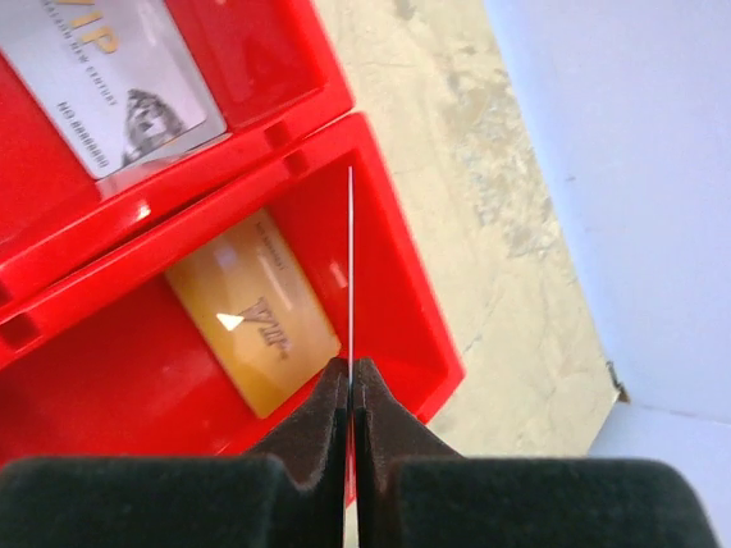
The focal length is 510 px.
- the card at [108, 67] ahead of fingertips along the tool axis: 0.106 metres
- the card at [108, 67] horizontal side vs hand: left
